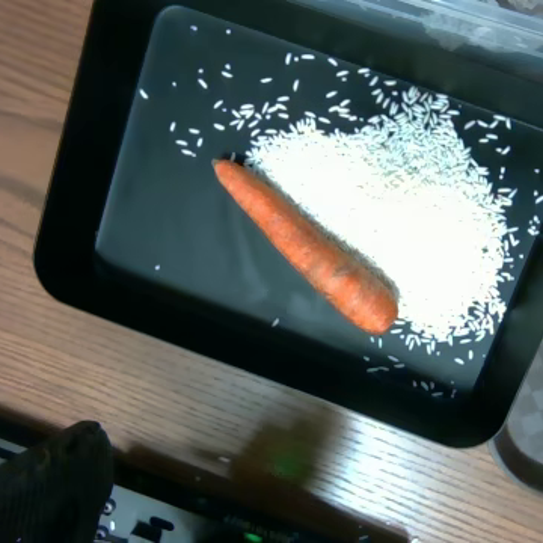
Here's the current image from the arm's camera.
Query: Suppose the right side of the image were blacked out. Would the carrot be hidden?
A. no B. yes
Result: B.
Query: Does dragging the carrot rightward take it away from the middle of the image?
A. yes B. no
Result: A.
